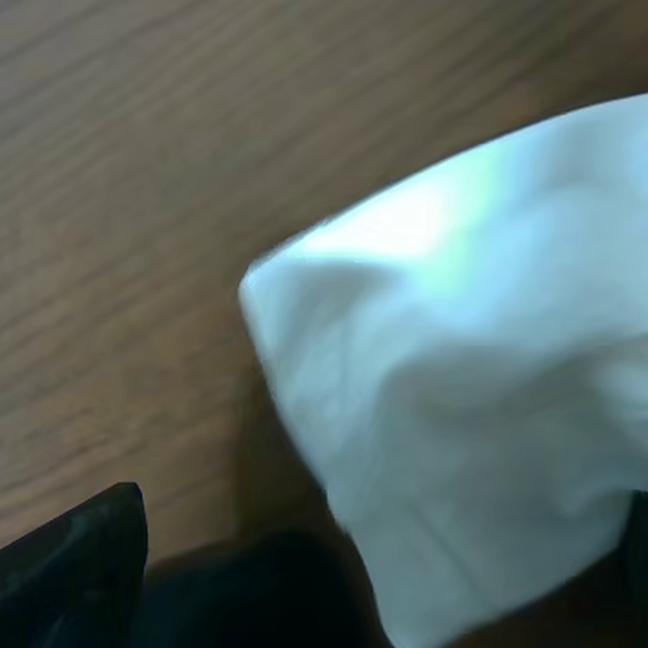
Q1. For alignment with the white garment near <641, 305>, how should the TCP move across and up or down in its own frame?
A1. Right: 1.7 inches, then up: 1.3 inches.

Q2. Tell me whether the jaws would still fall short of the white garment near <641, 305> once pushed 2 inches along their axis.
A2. No.

